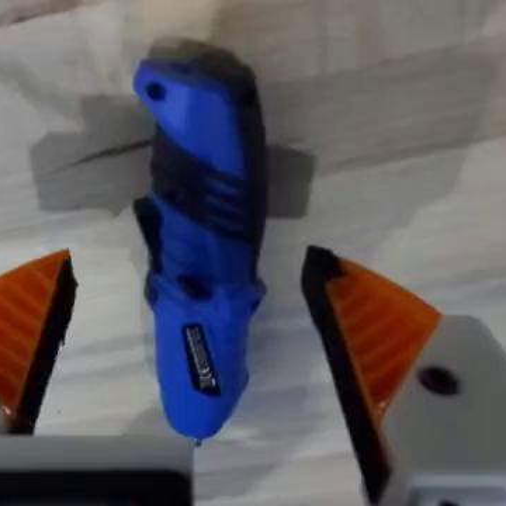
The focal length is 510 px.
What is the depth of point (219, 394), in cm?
25.6
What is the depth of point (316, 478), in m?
0.39
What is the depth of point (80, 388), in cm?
31.9
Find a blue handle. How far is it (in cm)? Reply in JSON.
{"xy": [201, 211], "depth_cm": 20.0}
